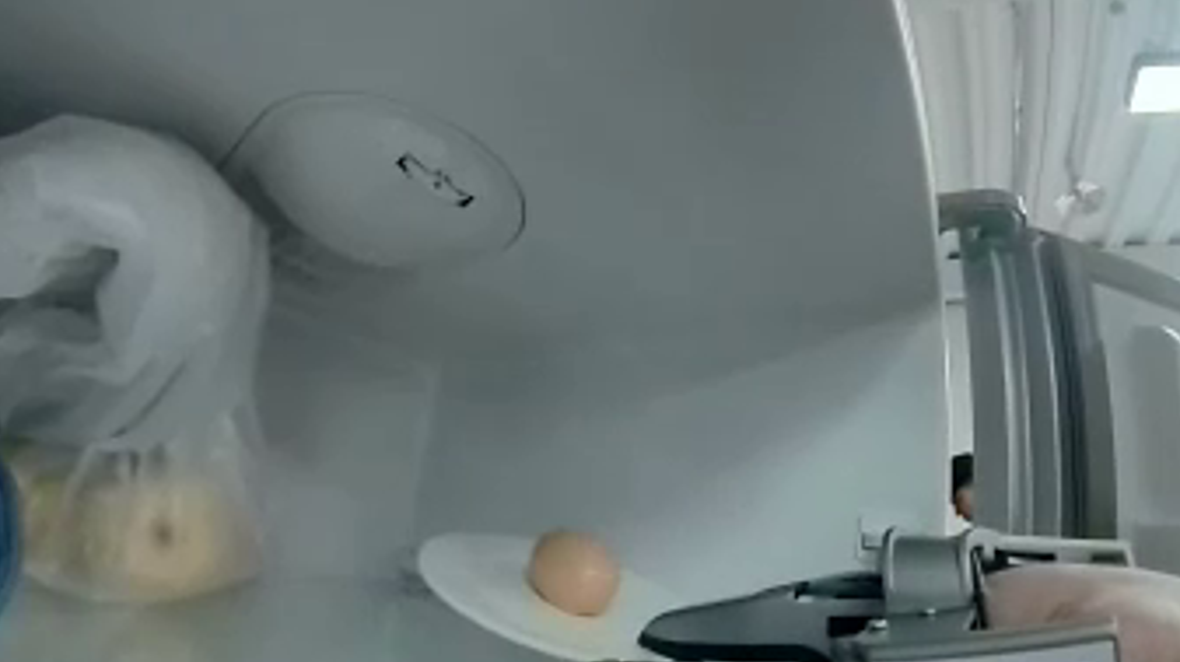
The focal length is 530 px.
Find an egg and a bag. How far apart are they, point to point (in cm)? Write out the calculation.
Egg: pixel (568, 572), depth: about 25.1 cm
Bag: pixel (138, 453), depth: about 19.0 cm
Difference across the image: about 20.3 cm
Depth difference = 25.1 - 19.0 = 6.1 cm
Distance = sqrt(difference across the image^2 + depth difference^2) = sqrt(20.3^2 + 6.1^2) = 21.2 cm
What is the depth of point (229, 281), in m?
0.174
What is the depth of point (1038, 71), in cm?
133.3
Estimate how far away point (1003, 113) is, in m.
1.563
